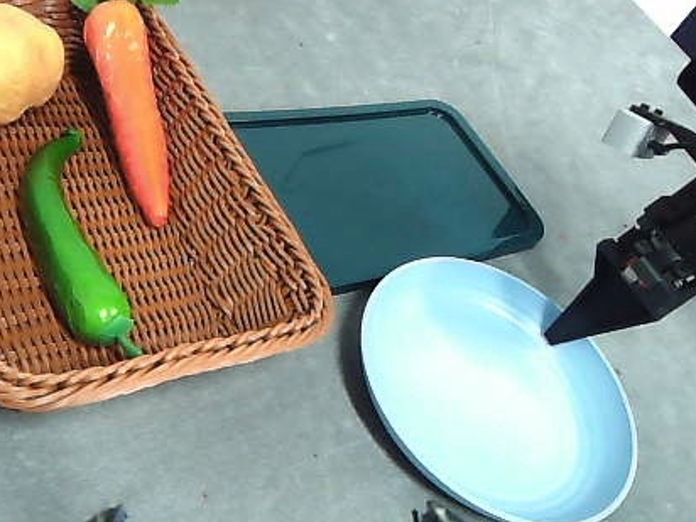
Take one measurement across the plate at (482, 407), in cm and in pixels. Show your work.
Actual size ≈ 19.8 cm
Edge pixels: (378, 283), (614, 511)
Size in pixels = √((614 - 378)² + (511 - 283)²) = 328 px
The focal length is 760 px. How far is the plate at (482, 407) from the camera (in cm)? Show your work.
Depth = focal length · actual size / size in pixels = 760 · 19.8 / 328 = 45.9 cm
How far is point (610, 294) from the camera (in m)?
0.483
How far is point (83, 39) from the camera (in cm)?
49.8
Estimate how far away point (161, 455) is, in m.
0.393
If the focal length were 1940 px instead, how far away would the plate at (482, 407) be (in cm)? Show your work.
Depth = focal length · actual size / size in pixels = 1940 · 19.8 / 328 = 117.1 cm
